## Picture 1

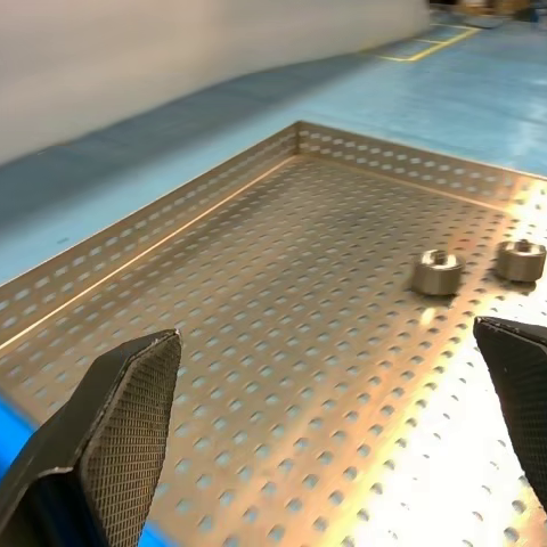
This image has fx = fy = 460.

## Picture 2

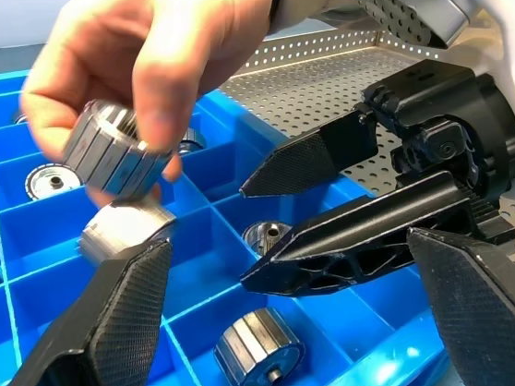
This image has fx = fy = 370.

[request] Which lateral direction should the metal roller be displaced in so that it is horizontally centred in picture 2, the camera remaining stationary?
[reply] Right.
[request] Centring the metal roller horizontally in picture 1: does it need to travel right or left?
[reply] Left.
